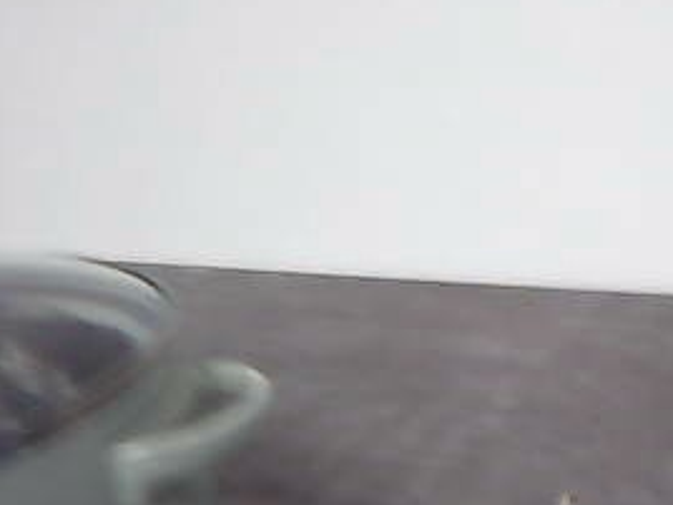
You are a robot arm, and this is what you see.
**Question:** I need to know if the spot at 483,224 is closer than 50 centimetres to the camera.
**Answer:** No.

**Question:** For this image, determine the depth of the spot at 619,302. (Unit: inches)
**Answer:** I'd say 30.9 inches.

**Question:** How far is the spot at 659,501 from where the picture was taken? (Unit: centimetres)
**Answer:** Maybe 52.2 centimetres.

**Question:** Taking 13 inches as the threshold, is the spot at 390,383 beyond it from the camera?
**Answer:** Yes.

